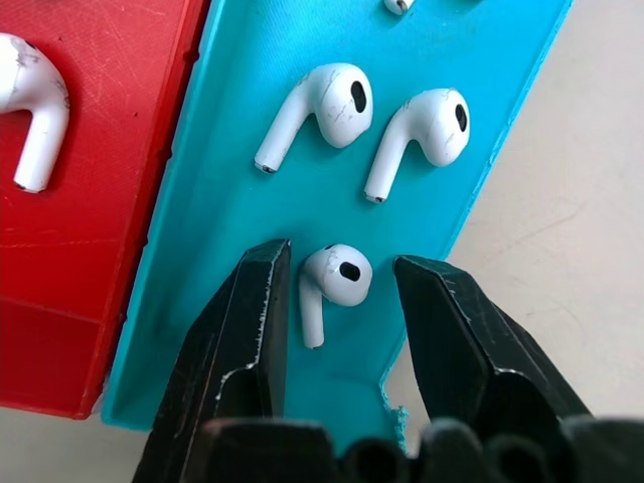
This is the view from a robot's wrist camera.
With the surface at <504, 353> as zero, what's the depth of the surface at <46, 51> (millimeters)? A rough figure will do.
20
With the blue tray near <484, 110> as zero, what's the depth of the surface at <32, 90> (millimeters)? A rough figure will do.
-22
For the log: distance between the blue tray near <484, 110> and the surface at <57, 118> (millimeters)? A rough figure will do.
98
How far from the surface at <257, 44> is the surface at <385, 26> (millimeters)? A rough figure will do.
30
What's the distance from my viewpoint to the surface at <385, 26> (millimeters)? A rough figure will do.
92
